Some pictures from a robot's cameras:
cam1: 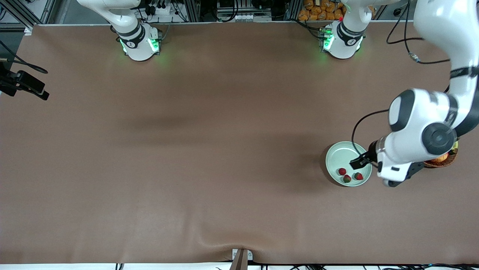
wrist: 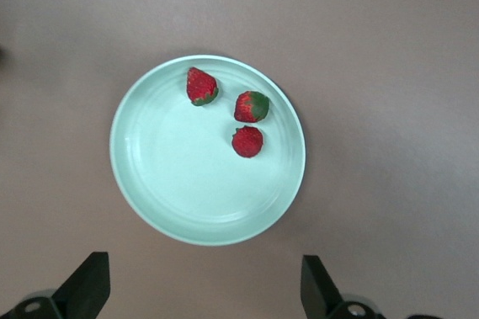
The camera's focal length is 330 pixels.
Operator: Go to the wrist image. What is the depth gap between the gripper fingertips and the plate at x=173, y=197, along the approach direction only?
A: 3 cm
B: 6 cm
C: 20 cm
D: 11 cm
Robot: C
